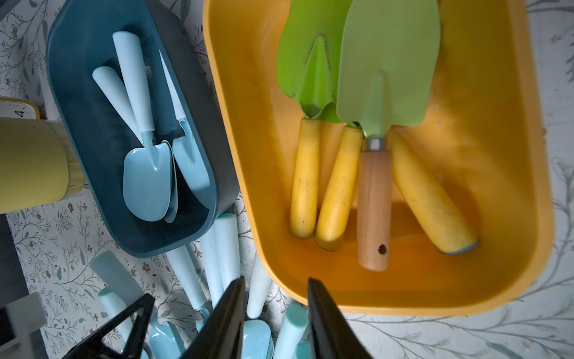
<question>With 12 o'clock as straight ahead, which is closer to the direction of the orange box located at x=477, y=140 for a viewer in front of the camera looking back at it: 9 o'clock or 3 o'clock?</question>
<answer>9 o'clock.</answer>
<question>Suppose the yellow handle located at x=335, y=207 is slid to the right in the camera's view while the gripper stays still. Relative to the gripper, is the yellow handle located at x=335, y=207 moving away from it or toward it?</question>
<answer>Away from it.</answer>
